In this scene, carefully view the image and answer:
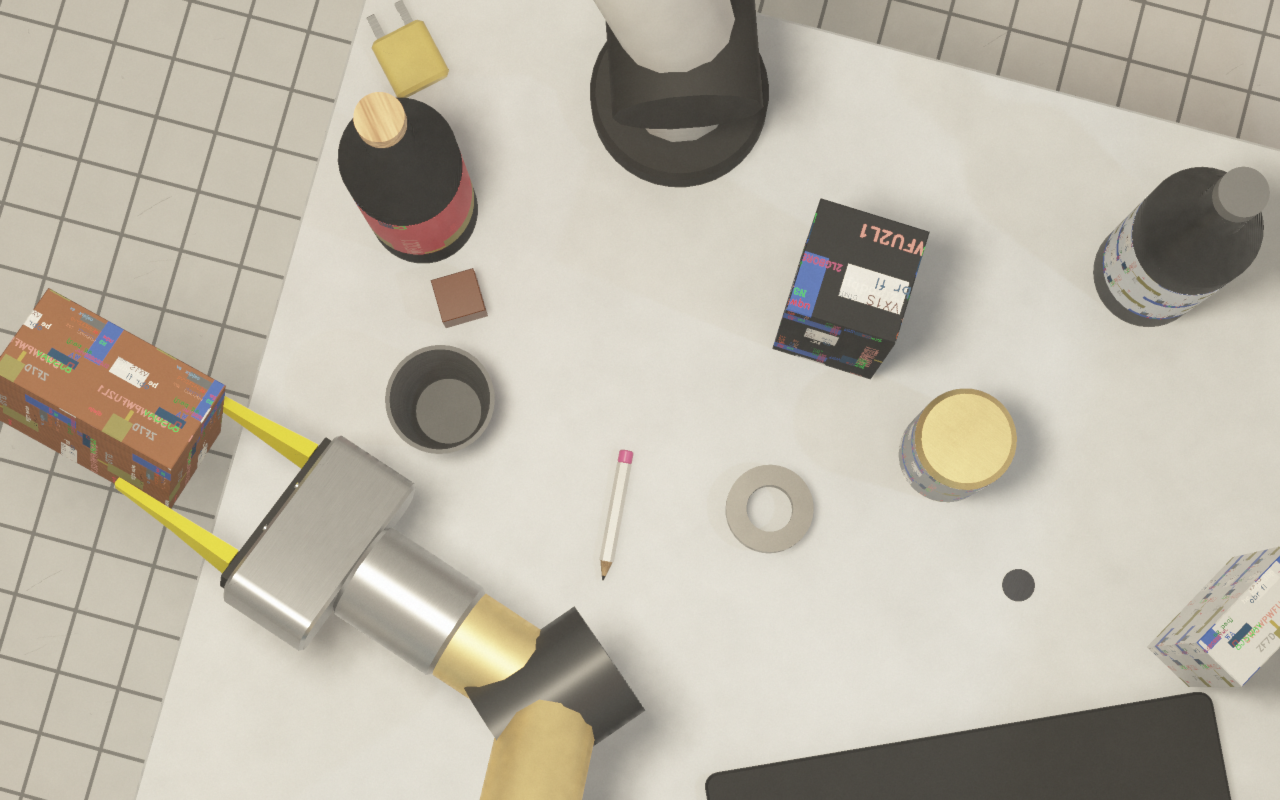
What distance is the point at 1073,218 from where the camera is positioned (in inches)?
72.27

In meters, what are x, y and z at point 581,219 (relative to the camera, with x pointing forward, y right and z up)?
(1.837, -0.041, 0.126)

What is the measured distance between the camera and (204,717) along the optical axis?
1801 mm

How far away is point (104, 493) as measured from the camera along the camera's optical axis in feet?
8.24

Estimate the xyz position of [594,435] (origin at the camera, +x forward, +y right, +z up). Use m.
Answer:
(1.821, -0.031, -0.025)

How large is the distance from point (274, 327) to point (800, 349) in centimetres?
36.6

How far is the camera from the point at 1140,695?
1.80 m

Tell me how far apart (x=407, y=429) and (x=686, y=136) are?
27.5cm

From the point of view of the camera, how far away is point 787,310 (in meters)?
1.64

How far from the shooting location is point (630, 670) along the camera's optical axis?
5.916ft

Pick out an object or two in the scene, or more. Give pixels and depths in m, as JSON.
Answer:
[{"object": "cup", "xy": [439, 399], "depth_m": 1.820}]

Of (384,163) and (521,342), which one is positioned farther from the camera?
(521,342)

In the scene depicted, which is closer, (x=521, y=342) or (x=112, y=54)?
(x=521, y=342)

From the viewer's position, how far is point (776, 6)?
2559 mm

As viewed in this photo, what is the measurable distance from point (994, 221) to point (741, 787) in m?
0.43

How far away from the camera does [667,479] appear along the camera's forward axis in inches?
71.54

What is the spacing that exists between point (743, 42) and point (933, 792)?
1.734 ft

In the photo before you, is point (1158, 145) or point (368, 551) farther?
point (1158, 145)
